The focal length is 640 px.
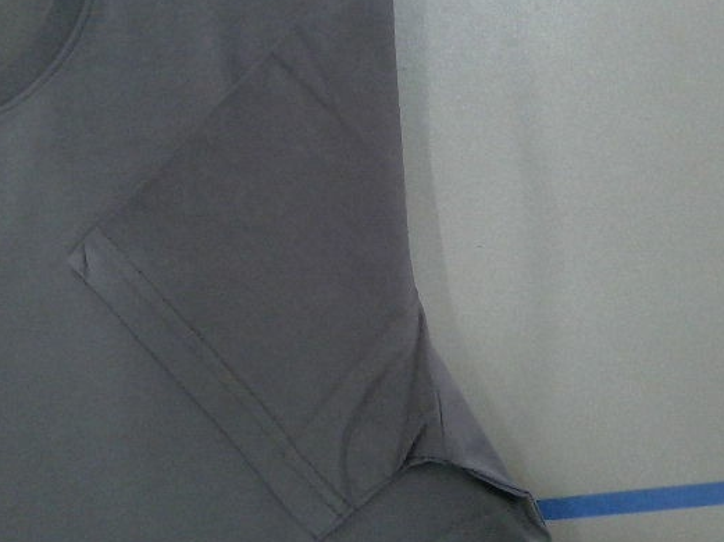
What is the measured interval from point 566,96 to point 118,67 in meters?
0.20

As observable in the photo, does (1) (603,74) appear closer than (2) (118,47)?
Yes

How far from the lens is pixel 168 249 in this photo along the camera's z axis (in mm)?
298

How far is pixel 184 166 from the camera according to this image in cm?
29.7

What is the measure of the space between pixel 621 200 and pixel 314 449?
0.570 ft

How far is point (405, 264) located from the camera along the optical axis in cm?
28.6

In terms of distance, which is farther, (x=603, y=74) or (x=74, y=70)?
(x=74, y=70)

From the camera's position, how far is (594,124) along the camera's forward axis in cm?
27.9

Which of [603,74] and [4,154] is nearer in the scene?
[603,74]

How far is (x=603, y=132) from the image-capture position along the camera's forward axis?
0.28 metres

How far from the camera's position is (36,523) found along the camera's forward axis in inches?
12.15

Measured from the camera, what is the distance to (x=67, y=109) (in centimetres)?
30.2

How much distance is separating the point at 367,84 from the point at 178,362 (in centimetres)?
15.4

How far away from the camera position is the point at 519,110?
28.2 centimetres

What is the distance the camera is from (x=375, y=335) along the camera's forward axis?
0.940 ft

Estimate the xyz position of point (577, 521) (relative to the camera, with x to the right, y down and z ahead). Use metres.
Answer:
(0.094, 0.109, 0.284)

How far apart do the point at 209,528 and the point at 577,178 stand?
0.755 feet

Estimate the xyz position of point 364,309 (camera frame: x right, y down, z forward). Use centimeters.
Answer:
(0.1, 1.7, 28.8)

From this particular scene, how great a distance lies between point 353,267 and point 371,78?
0.280ft

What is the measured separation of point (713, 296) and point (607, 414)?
0.221 ft

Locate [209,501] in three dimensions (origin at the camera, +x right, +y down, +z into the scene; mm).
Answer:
(-71, 107, 299)
